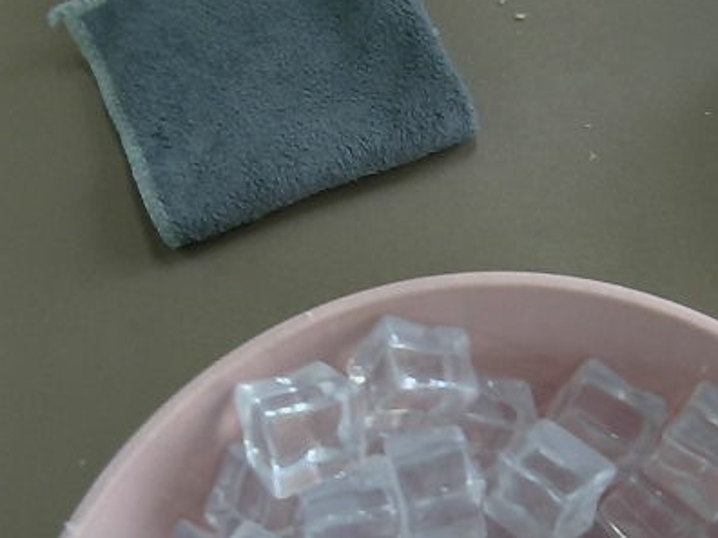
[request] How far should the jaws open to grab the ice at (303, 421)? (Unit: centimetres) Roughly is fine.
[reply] 3
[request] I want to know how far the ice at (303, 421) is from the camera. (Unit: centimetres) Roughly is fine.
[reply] 19
